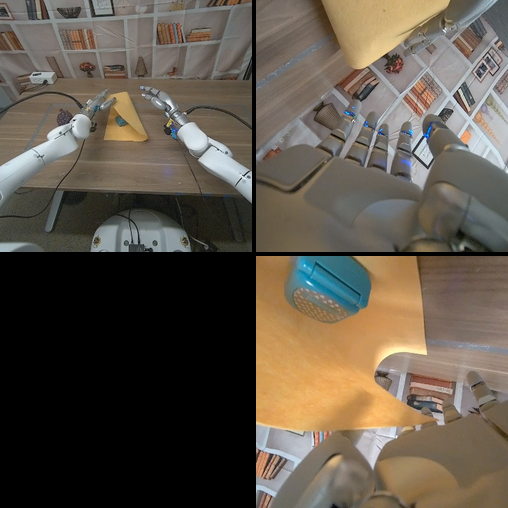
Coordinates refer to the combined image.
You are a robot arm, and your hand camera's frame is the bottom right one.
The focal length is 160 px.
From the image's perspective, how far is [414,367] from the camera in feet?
1.302

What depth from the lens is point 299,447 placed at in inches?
23.26

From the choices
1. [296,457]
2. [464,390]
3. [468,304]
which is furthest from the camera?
[296,457]

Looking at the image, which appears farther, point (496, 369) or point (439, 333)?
point (496, 369)

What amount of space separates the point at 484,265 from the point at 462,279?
1.6 centimetres

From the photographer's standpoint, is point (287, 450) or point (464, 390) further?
point (287, 450)

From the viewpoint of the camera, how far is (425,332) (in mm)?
201

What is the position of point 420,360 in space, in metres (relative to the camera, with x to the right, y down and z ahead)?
(0.082, -0.042, 0.326)

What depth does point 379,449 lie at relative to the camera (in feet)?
1.552

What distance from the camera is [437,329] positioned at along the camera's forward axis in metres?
0.186

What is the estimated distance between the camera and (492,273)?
0.320 ft

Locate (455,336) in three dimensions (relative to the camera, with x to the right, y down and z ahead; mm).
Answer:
(92, -51, 191)

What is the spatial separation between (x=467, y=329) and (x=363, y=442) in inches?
16.83

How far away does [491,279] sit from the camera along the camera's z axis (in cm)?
10.2

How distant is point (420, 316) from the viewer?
0.165 metres

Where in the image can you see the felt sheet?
[263, 353]

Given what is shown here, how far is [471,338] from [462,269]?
0.103 meters

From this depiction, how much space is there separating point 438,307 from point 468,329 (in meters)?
0.048
